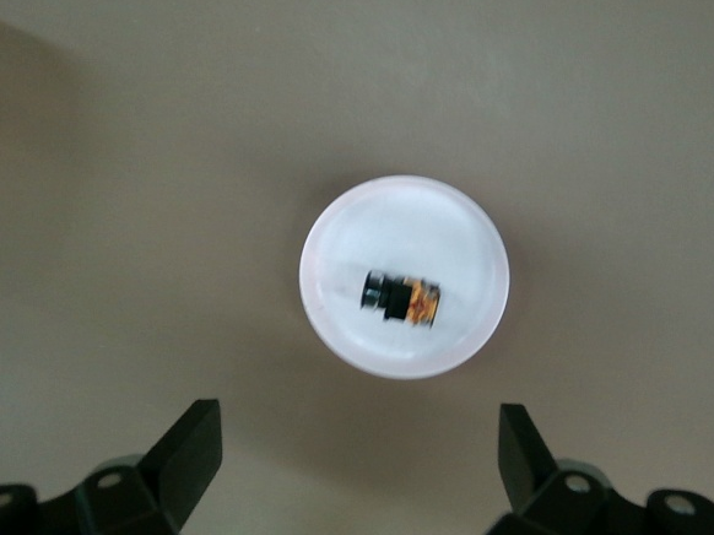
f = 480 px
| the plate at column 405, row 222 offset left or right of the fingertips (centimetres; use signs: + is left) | -2.2 |
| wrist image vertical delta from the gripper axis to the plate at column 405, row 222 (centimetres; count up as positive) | 4.7 |
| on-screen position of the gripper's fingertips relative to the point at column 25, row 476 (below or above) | above |
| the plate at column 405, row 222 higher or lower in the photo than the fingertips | higher |
